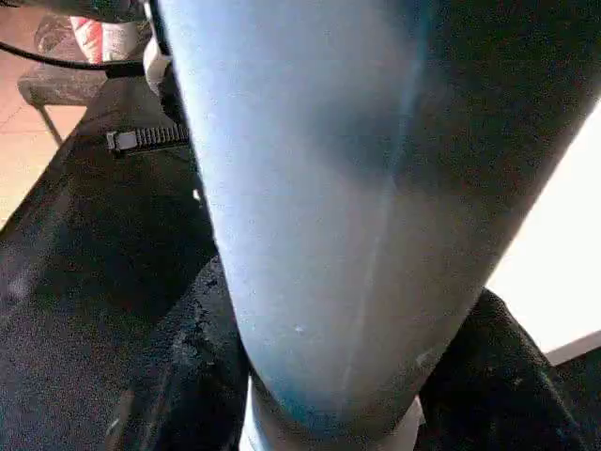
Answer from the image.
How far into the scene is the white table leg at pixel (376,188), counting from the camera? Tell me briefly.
4.4 centimeters from the camera.
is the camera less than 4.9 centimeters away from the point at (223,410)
No.
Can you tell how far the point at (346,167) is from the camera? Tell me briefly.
Roughly 4.3 centimeters.
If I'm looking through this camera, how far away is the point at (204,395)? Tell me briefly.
About 6.4 centimeters from the camera.
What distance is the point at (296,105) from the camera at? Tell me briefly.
I'd say 4.0 centimeters.
